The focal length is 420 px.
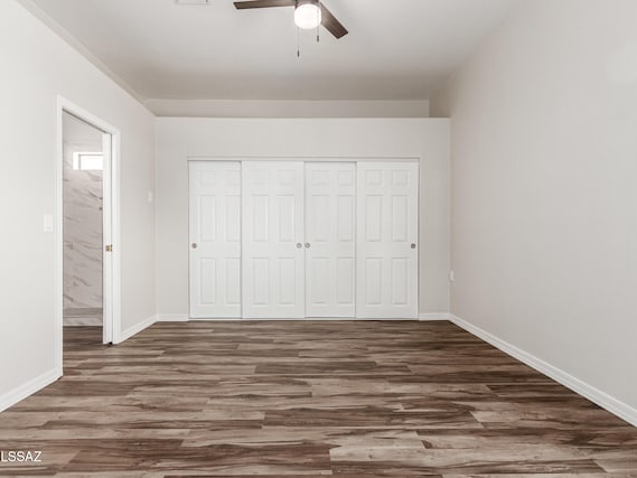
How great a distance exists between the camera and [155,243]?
17.5ft

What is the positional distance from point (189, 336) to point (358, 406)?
254 cm

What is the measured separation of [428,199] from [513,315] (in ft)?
6.86

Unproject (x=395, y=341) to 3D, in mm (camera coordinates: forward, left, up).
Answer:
(4372, -801, -1073)

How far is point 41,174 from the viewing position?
3016 mm

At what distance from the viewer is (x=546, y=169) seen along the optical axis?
333 centimetres

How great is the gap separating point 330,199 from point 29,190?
3469 millimetres

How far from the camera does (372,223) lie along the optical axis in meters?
5.55

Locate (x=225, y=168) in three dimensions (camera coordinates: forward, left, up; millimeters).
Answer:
(5474, 1232, 933)

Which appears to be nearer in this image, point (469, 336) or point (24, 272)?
point (24, 272)

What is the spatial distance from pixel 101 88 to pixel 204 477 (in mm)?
3522

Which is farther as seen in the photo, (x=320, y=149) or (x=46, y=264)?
(x=320, y=149)

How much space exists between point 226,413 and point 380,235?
11.5 feet

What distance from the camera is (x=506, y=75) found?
157 inches

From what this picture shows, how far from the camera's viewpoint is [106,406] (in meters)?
2.61

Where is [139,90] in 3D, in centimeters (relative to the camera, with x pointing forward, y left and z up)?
(565, 247, 205)

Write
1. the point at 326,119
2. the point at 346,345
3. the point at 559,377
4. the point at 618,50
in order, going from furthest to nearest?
the point at 326,119, the point at 346,345, the point at 559,377, the point at 618,50

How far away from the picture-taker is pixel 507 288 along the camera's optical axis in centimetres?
395

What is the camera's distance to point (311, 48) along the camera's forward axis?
14.5ft

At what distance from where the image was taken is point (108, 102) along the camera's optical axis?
3.98 metres

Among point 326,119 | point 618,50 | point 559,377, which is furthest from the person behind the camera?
point 326,119

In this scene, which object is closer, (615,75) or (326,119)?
(615,75)

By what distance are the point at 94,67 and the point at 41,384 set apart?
107 inches
